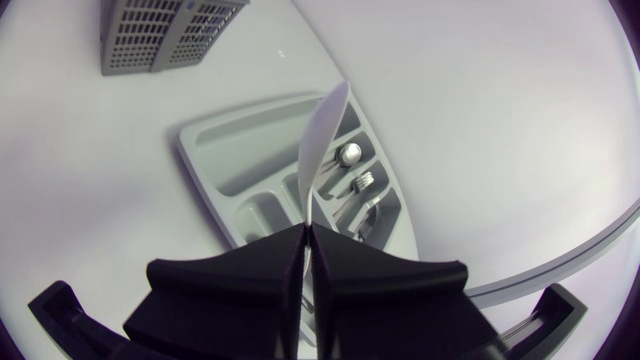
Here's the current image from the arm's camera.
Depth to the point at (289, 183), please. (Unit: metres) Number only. 0.28
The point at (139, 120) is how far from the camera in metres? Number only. 0.18
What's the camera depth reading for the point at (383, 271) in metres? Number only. 0.05
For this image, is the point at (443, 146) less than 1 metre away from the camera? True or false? True.
